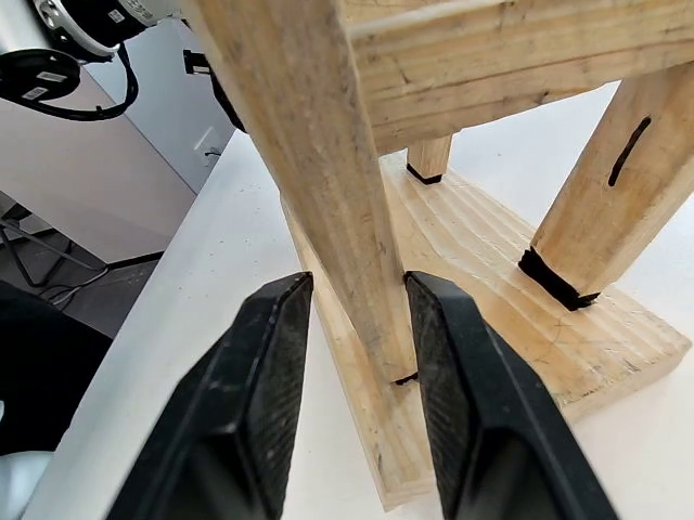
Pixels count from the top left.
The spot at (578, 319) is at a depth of 6.7in.
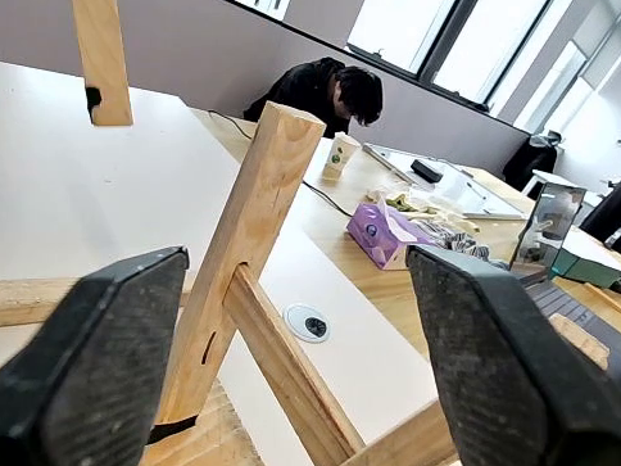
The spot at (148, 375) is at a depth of 3.0in.
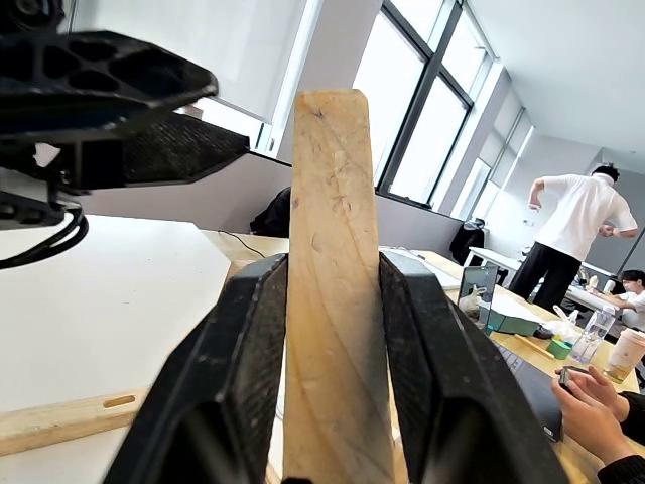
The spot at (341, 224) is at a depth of 3.8in.
